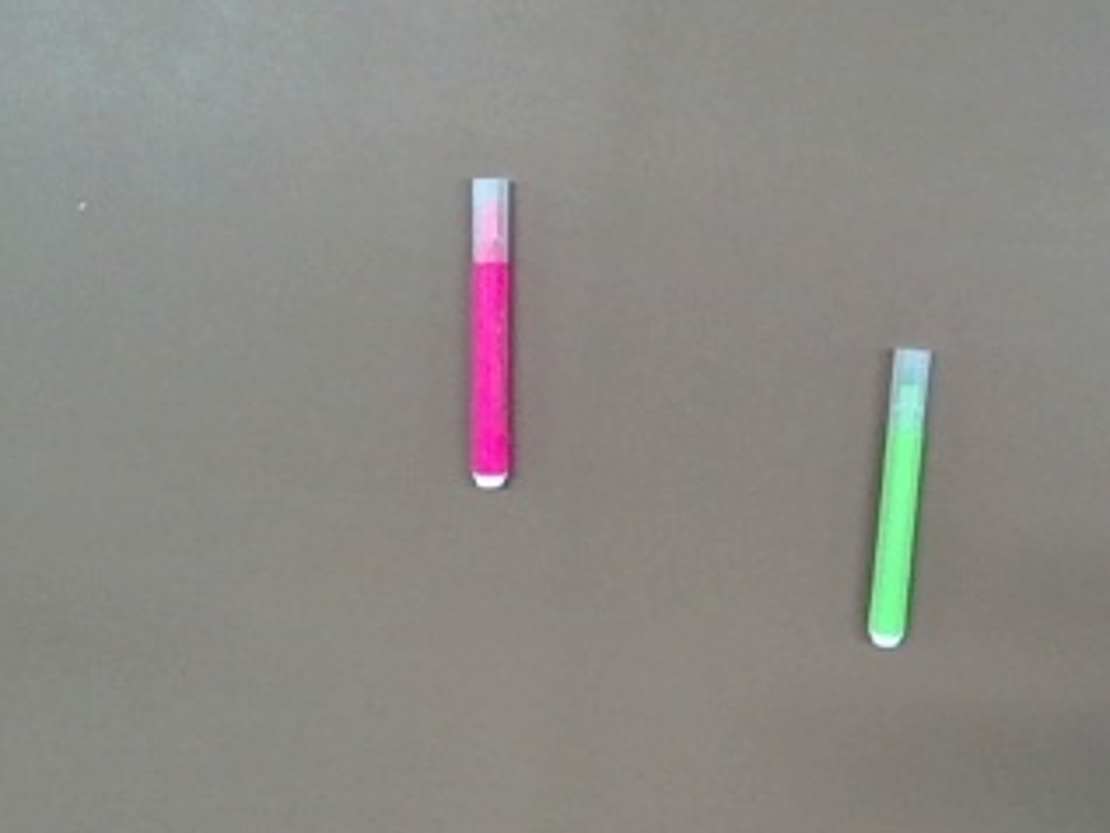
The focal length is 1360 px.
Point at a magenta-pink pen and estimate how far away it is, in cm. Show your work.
Location: (488, 194)
Endpoints: (491, 180), (491, 488)
Apparent size = 488 - 180 = 308 px
Actual size ≈ 13.3 cm
Distance from the camera = focal length * actual size / apparent size = 1360 * 13.3 / 308 = 58.7 cm
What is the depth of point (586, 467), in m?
0.60
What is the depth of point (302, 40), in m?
0.57
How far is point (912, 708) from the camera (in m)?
0.62
